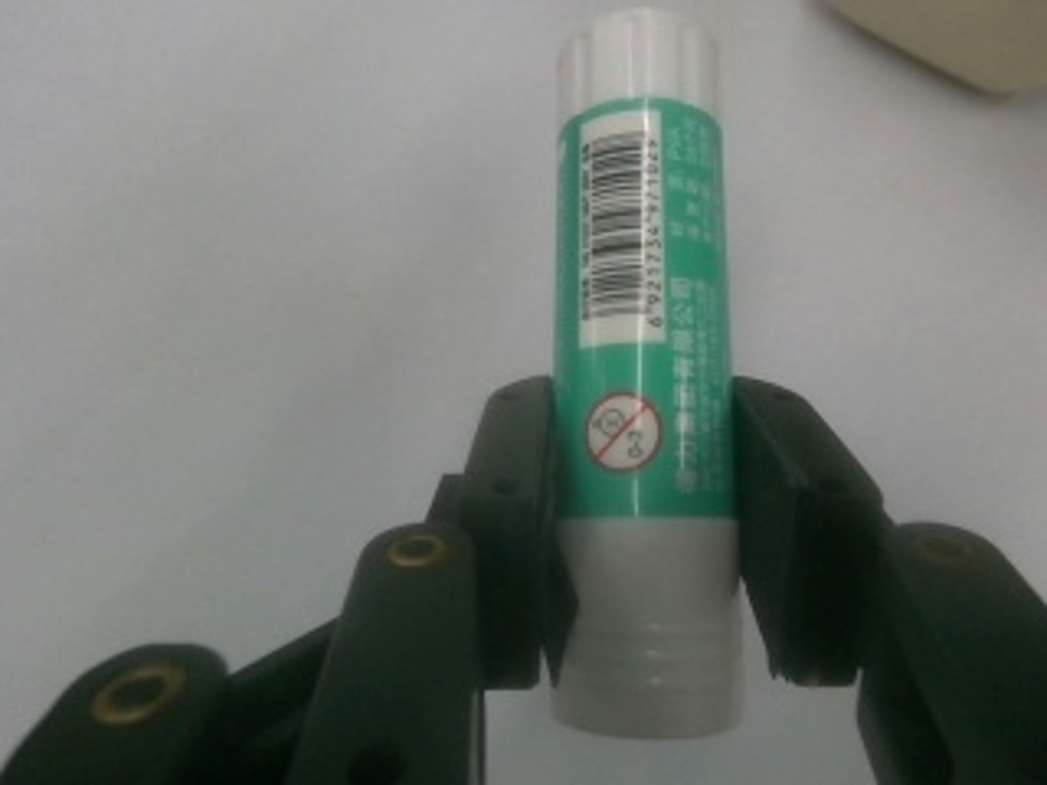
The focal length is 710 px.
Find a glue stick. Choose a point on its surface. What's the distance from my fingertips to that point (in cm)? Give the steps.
Where the fingertips would meet: pixel (633, 440), depth ≈ 11.4 cm
Glue stick: pixel (646, 685), depth ≈ 7.4 cm
Ahead = object depth - fingertip depth = 7.4 - 11.4 = -4.0 cm
Right of the fingertips ≈ -0.2 cm
Down from the fingertips ≈ 2.3 cm
Total distance = sqrt(ahead^2 + right^2 + down^2) = sqrt((-4.0)^2 + (-0.2)^2 + 2.3^2) = 4.6 cm
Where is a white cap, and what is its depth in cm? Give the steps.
Pixel: (642, 57)
Opposite edges: (560, 68), (714, 58)
Size in pixels = sqrt((714 - 560)^2 + (68 - 58)^2) = 154 px
True size ≈ 2.1 cm
Depth = focal length * true size / size in pixels = 710 * 2.1 / 154 = 9.7 cm
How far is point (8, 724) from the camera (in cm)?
14.5
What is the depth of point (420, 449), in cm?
16.7
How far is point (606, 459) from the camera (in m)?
0.079
